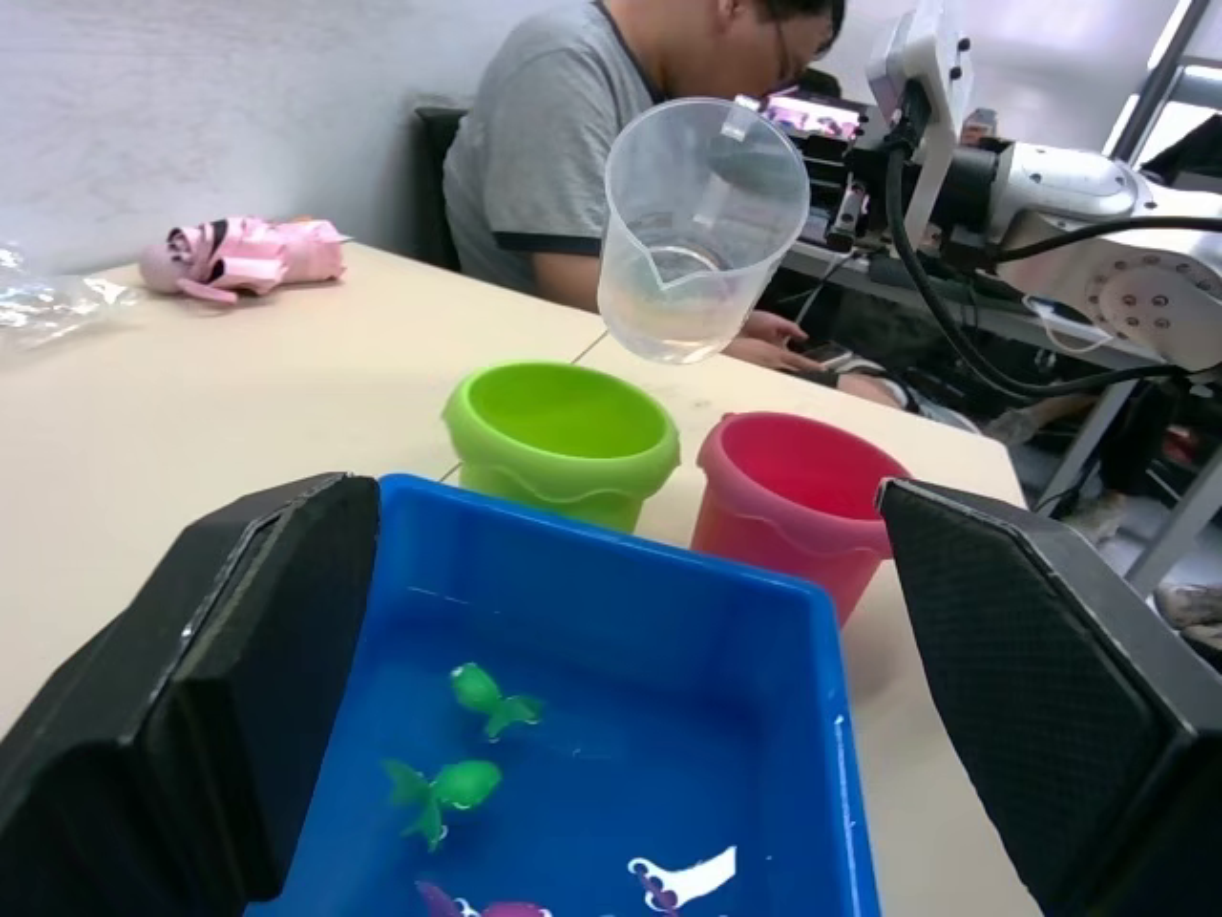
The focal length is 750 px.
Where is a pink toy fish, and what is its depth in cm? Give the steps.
Position in the image: (214, 258)
Opposite edges: (140, 260), (342, 260)
Apparent span = 342 - 140 = 202 px
Physical span ≈ 16.7 cm
Distance from the camera = focal length · physical span / apparent span = 750 · 16.7 / 202 = 62.0 cm
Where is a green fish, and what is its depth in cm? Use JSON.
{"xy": [464, 784], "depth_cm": 24.6}
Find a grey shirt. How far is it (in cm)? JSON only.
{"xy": [562, 86], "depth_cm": 83.0}
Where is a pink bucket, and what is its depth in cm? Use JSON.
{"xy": [787, 507], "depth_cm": 33.3}
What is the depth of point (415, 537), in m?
0.311
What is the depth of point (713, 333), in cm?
39.0
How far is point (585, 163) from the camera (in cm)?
85.6
